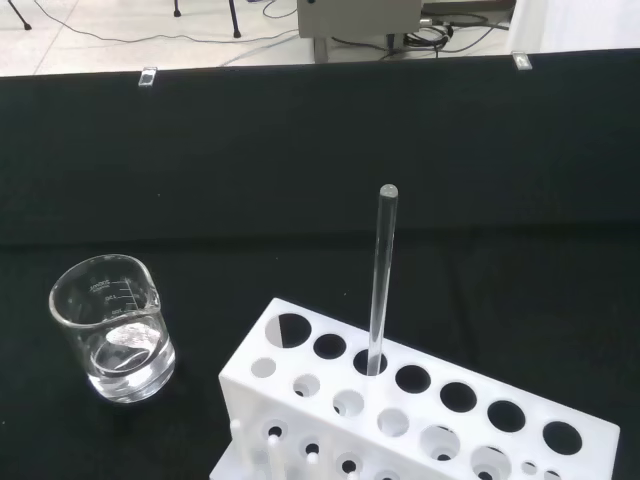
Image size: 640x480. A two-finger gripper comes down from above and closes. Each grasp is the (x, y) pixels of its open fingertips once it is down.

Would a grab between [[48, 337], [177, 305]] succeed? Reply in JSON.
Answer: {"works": true}

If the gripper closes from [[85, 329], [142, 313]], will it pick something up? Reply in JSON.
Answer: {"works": false, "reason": "too_narrow"}

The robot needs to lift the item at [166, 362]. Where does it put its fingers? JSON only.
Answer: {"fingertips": [[46, 341], [170, 289]]}

